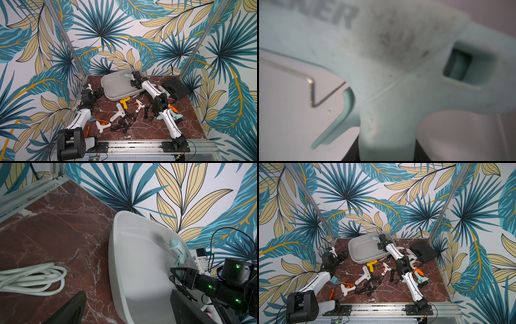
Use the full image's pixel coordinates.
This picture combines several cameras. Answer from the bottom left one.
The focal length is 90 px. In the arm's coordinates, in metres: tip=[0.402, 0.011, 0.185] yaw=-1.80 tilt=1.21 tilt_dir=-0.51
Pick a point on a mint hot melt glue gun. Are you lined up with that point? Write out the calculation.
Mint hot melt glue gun: pixel (178, 250)
Spot straight below the gripper: (84, 305)
Offset right in the picture ≈ 0.312 m
Offset up in the picture ≈ 0.198 m
Picture right, in the arm's axes = (cos(yaw), sin(yaw)) = (cos(-1.80), sin(-1.80)) = (-0.227, -0.974)
Picture up, in the arm's axes = (-sin(yaw), cos(yaw)) = (0.974, -0.227)
Move = offset right · picture right + offset up · picture up = 0.312 · (-0.227, -0.974) + 0.198 · (0.974, -0.227) = (0.122, -0.349) m
New position = tip + move = (0.402, 0.011) + (0.122, -0.349) = (0.524, -0.338) m
Distance to move = √(0.122² + (-0.349)²) = 0.370 m
Lined up (within 0.02 m)? 0.370 ≥ 0.02, so no
